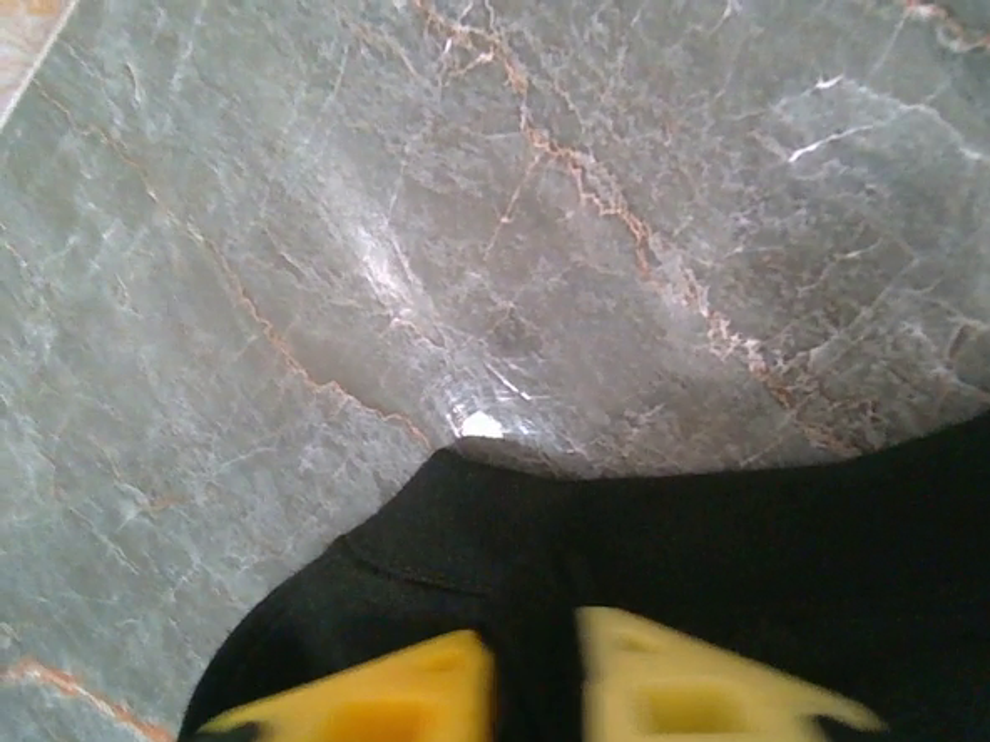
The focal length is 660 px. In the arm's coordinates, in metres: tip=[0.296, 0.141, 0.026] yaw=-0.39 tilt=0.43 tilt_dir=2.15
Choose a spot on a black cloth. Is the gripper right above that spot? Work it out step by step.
Black cloth: at (897, 575)
Going straight down, the gripper lands at: (550, 622)
Gap right in the image ≈ 0.045 m
Gap up in the image ≈ 0.014 m
Image right, in the arm's axes = (cos(yaw), sin(yaw)) = (cos(-0.39), sin(-0.39)) = (0.925, -0.380)
Image up, in the arm's axes = (-sin(yaw), cos(yaw)) = (0.380, 0.925)
Move = gap right × image right + gap up × image up = 0.045 × (0.925, -0.380) + 0.014 × (0.380, 0.925) = (0.047, -0.004) m
New position = tip + move = (0.296, 0.141) + (0.047, -0.004) = (0.343, 0.137) m
Distance to move = √(0.047² + (-0.004)²) = 0.047 m
Lined up (within 0.02 m)? 0.047 ≥ 0.02, so no
